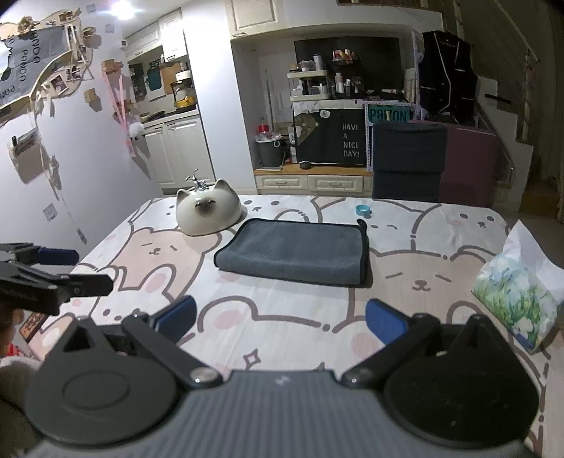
Estimate how far from the lens the point at x=253, y=71 is. I need it in m. Answer in a sentence. -> Its depth is about 2.09 metres.
How far does the point at x=278, y=54 sit from the point at x=90, y=72? I need it in m. Answer in a sentence. -> They're about 1.84 metres apart.
I want to know how far the point at x=202, y=140 is from the camera. I need it in m. Tell me briefly. -> Roughly 2.35 metres from the viewpoint.
Tell me how far it is between the point at x=202, y=140 and the point at x=136, y=333. I need it in m. Tell me briefly. -> approx 2.59 metres
Of the point at x=278, y=54 and the point at x=90, y=72, which sits deeper in the scene? Answer in a sentence. -> The farther one is the point at x=278, y=54.
Is the point at x=136, y=333 nearer the camera than the point at x=169, y=154, or is it the reverse? Answer in a sentence. -> The closer one is the point at x=136, y=333.
Tell me the distance from the viewpoint to the point at x=362, y=163. I need it in m. Answer in a sentence. -> I'd estimate 2.12 metres.
